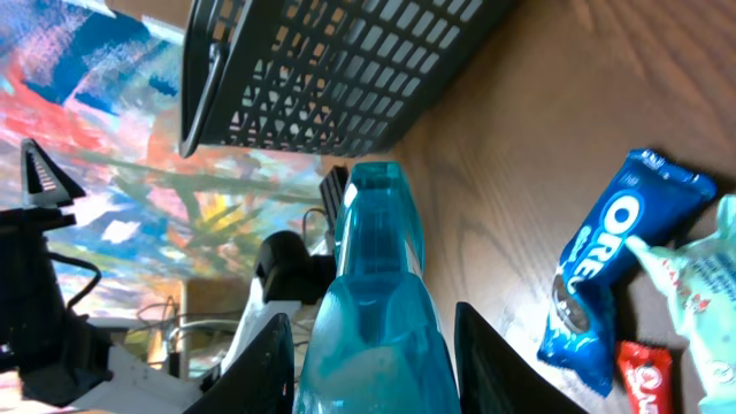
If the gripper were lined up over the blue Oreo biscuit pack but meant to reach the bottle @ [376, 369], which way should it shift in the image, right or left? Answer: Left.
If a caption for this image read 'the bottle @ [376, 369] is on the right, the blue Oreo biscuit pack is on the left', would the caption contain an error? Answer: Yes.
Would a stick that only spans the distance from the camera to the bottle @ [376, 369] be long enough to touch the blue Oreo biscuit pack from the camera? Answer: No.
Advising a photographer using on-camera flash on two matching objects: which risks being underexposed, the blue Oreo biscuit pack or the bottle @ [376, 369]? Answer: The blue Oreo biscuit pack.
